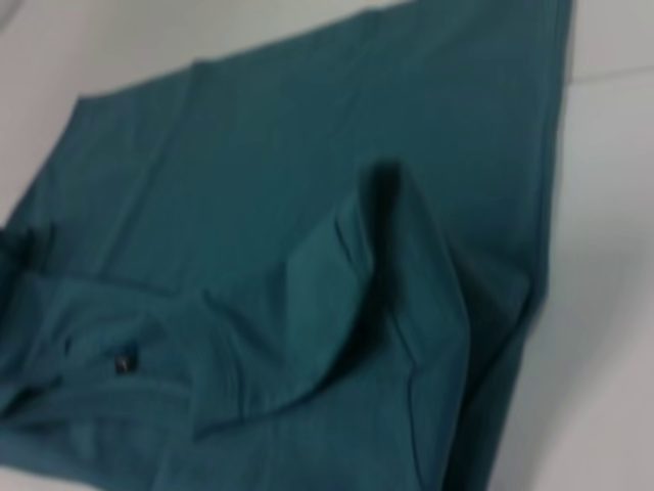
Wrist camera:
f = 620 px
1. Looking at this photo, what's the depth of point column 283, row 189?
Depth: 0.454 m.
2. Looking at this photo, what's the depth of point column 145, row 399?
Depth: 0.392 m.
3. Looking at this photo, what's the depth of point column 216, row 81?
Depth: 0.598 m.
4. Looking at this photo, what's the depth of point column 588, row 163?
Depth: 0.341 m.
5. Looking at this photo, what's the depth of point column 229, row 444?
Depth: 0.342 m.
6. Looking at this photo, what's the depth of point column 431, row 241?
Depth: 0.262 m.
